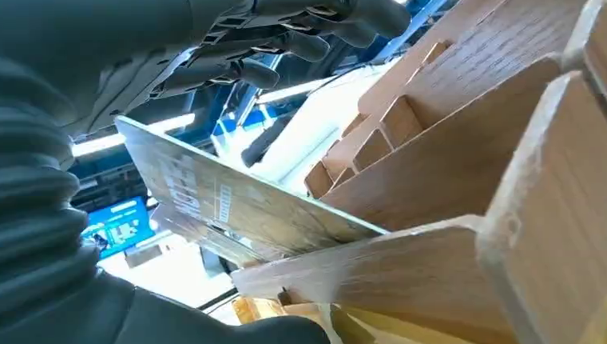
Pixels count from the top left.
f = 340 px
Is it the spot at pixel x=536, y=96 or the spot at pixel x=462, y=54 that's farther from the camera?
=> the spot at pixel x=462, y=54
Would you say the spot at pixel x=582, y=208 sits under 2.4 cm away from the camera? Return a boolean.
=> false
Between the spot at pixel x=536, y=96 and the spot at pixel x=582, y=208, what's the distance? (Unit: cm)
=> approximately 2.7 cm
Range to the spot at pixel x=601, y=32? (Unit: cm)
=> approximately 5.1 cm
How far away from the viewer does the spot at pixel x=454, y=205 sit? (Unit: cm)
=> approximately 8.4 cm
